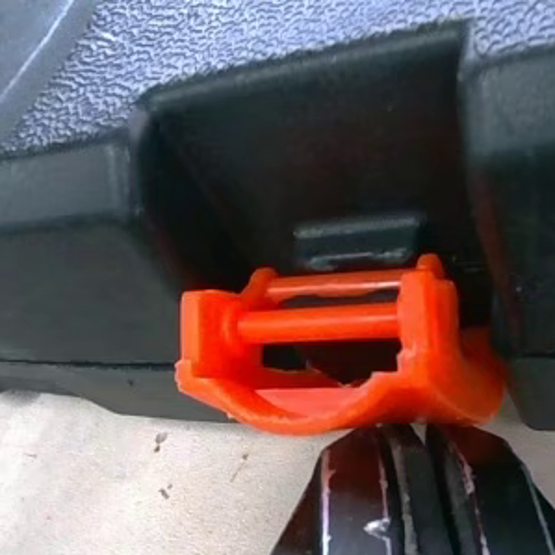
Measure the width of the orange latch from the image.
1.6 cm
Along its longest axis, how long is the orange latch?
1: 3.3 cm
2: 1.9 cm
1: 3.3 cm
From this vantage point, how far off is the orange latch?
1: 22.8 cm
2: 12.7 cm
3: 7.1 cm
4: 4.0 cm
3: 7.1 cm
